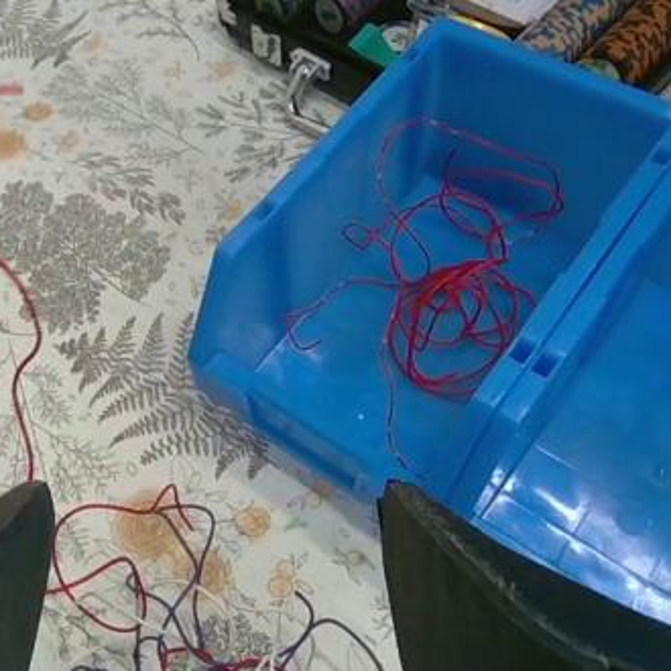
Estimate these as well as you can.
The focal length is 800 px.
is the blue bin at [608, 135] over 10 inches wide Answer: no
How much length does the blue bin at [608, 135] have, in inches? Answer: 9.8 inches
